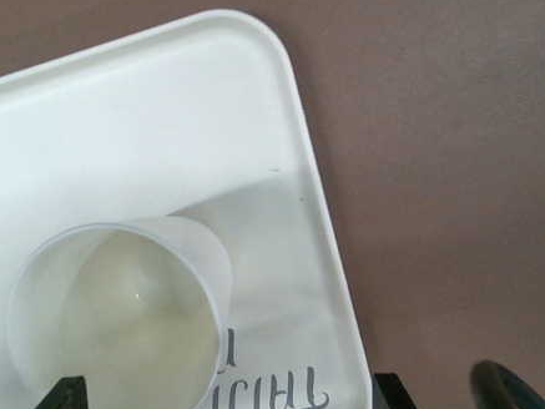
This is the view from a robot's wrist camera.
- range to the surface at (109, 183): 24.0 cm
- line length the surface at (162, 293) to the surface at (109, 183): 6.1 cm
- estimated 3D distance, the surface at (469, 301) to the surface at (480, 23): 13.0 cm
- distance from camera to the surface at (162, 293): 24.2 cm
